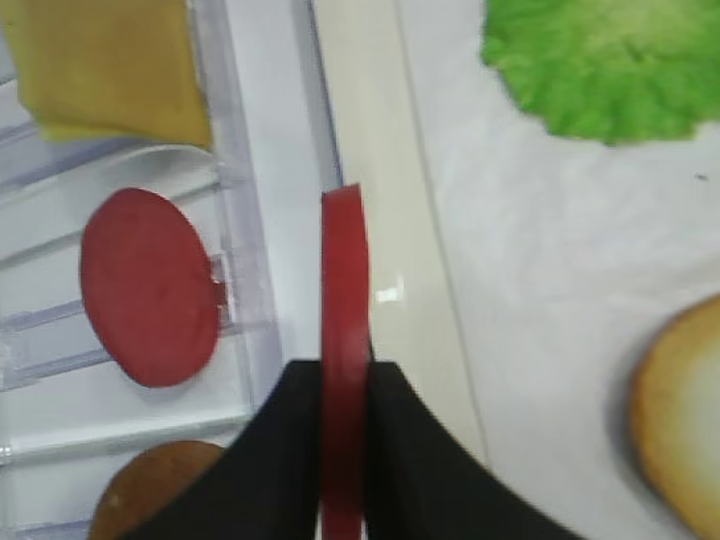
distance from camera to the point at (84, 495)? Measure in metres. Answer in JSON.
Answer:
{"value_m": 0.332}
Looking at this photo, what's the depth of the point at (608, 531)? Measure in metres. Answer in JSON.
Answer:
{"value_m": 0.244}
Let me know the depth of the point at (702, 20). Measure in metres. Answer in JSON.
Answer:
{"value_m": 0.239}
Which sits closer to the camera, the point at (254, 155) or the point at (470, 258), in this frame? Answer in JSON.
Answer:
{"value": "point at (470, 258)"}
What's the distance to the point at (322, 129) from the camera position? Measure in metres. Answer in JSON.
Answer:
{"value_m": 0.299}
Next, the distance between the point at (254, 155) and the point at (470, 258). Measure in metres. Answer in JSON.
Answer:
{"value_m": 0.117}
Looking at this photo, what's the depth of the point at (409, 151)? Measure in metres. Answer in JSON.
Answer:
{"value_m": 0.279}
